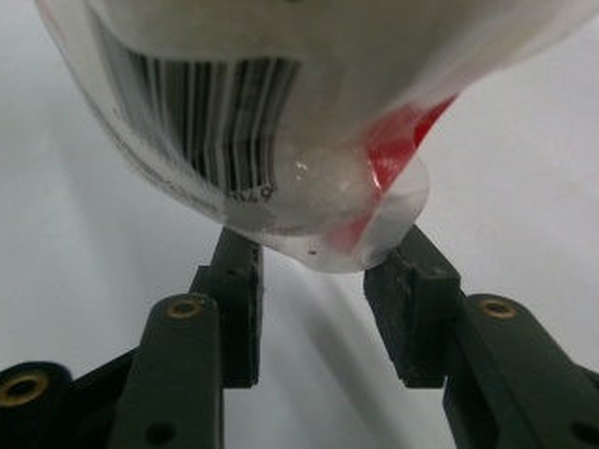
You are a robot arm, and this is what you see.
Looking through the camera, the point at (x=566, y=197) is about 14.7 cm away.
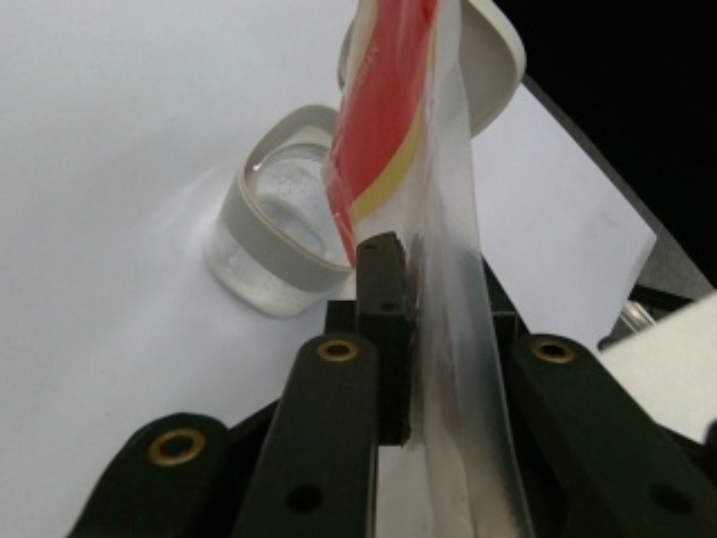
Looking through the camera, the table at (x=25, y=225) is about 25.9 cm away.
